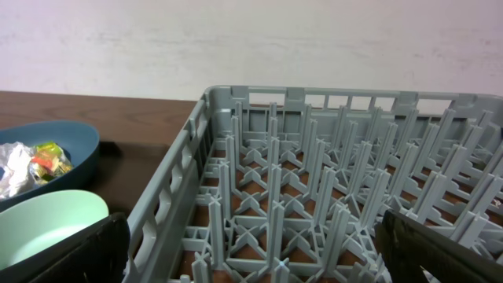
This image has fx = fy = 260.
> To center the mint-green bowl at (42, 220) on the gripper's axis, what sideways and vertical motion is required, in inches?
Left 8.7 inches, down 4.7 inches.
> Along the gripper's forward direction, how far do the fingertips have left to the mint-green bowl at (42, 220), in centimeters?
13.7 centimeters.
